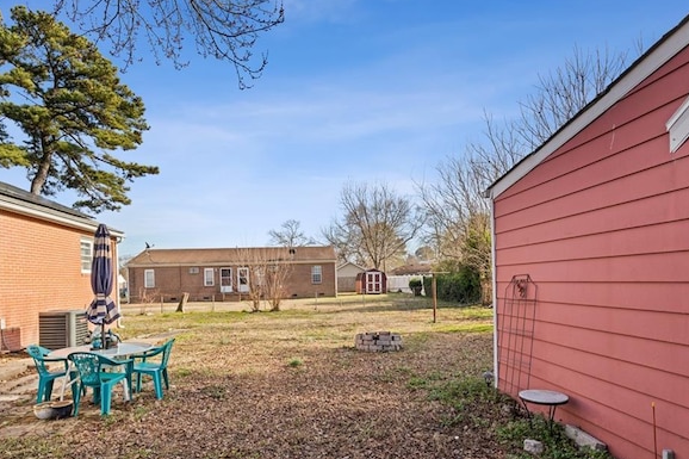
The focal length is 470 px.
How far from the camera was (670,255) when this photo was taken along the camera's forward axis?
3219 mm

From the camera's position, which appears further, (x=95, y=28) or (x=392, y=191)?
(x=392, y=191)

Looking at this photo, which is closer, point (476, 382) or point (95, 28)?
point (95, 28)

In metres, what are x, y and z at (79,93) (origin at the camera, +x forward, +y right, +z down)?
(17.97, -10.16, -5.20)

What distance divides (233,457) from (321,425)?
115cm

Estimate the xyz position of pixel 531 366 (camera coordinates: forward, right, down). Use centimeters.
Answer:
(534, 209, 154)

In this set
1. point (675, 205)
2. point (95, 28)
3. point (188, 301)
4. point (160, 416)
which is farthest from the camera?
point (188, 301)

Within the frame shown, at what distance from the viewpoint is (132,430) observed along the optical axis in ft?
16.0

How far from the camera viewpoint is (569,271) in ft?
14.9

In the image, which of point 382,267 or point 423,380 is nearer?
point 423,380

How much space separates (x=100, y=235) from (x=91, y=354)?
242cm

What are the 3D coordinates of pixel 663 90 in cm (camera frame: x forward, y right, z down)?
(331, 220, -96)

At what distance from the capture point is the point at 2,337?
911cm

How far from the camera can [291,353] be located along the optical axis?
9.73 m

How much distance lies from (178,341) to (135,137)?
39.4ft

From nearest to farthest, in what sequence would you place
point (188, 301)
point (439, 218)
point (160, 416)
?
1. point (160, 416)
2. point (439, 218)
3. point (188, 301)

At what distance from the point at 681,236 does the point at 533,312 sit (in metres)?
2.38

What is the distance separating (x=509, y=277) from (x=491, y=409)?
5.33 feet

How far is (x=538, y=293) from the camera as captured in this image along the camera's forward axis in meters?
5.21

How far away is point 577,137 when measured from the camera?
14.4 ft

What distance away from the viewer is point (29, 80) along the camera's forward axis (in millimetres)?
16746

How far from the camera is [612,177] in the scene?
389 cm

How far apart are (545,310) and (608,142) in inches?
76.0
